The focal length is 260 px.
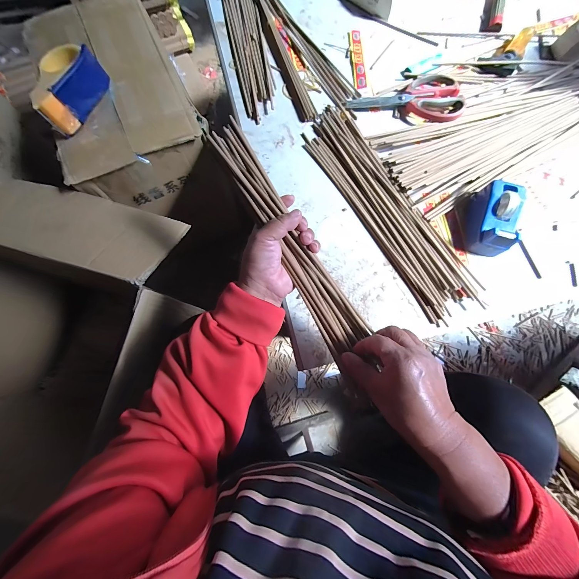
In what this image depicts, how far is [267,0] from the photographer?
1.707ft

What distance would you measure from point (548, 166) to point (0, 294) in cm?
115.0

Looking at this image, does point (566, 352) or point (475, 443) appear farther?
point (566, 352)

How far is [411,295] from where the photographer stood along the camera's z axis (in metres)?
0.390

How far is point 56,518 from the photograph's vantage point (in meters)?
0.187

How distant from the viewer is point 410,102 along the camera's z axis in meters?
0.452

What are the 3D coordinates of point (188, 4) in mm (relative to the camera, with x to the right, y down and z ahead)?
(-436, -1225, 1124)

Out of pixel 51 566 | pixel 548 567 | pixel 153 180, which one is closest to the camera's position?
pixel 51 566

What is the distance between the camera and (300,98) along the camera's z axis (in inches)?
18.51

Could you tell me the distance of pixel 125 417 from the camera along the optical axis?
27.0 centimetres

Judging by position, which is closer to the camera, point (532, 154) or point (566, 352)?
point (532, 154)

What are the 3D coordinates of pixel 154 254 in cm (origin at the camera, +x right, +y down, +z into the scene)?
(-22.2, -5.8, 43.3)

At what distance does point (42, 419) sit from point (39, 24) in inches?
37.16

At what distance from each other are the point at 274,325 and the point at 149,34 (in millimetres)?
689

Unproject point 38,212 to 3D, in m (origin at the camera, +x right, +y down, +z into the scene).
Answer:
(-0.419, -0.128, 0.436)

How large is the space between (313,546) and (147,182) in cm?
62.5

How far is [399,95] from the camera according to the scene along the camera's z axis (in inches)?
18.21

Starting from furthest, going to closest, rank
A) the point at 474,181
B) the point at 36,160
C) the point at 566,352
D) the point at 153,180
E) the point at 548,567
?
the point at 566,352, the point at 36,160, the point at 153,180, the point at 474,181, the point at 548,567

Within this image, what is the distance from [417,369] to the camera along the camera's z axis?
23.5 centimetres

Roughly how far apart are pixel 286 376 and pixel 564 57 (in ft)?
3.002

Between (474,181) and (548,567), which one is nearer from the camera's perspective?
(548,567)

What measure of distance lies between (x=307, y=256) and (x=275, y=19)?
0.526 meters

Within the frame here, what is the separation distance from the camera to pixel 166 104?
505 mm
